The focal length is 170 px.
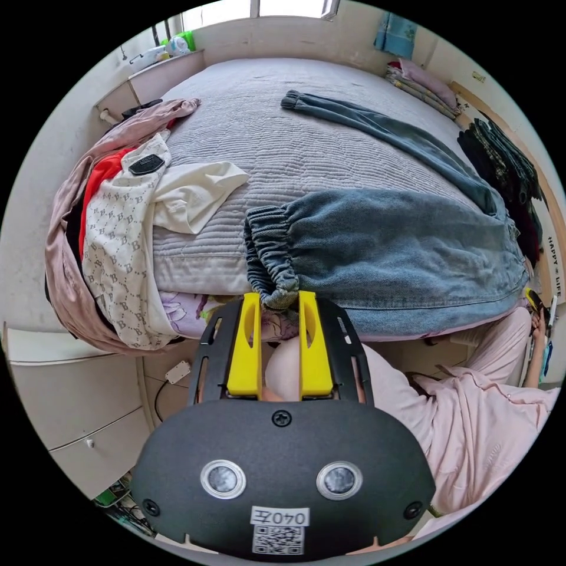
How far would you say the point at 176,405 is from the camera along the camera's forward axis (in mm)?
765

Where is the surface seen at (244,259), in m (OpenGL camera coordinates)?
(-0.059, 0.042, -0.233)

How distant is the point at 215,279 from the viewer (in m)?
0.229

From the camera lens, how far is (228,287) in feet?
0.757

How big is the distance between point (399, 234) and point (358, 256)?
10.2cm

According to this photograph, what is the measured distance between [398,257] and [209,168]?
0.342m

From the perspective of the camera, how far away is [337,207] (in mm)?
199

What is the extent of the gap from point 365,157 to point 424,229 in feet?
0.661

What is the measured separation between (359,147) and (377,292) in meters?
0.345

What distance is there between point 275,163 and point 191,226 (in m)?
0.188

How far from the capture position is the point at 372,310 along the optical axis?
221mm

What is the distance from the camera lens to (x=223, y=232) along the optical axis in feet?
0.753

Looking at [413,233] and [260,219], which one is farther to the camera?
[413,233]

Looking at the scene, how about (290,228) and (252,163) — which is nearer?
(290,228)

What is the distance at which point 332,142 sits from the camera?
0.281 m

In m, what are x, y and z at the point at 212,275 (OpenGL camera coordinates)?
(-0.107, 0.021, -0.229)

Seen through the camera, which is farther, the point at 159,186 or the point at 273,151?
the point at 273,151

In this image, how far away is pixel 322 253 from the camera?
0.693 ft

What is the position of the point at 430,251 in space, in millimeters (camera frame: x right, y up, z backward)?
(273, 71, -239)

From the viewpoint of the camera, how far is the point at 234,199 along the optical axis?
9.24 inches

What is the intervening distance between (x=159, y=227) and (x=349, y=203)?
12.16 inches
